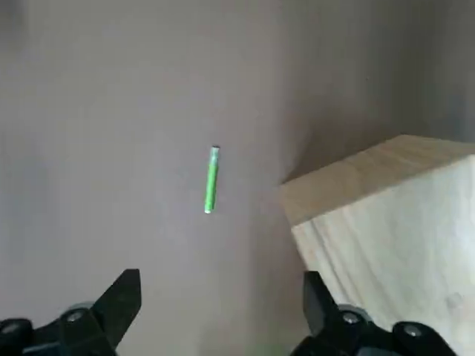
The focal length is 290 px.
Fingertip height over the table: 16 in
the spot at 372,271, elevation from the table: 8 in
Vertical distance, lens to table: 22 in
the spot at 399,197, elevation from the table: 8 in
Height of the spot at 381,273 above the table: 8 in
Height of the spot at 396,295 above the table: 8 in
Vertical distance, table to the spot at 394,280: 8 in
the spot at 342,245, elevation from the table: 8 in
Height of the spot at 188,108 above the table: 0 in
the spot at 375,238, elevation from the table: 8 in
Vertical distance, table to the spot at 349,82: 0 in
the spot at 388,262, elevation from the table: 8 in
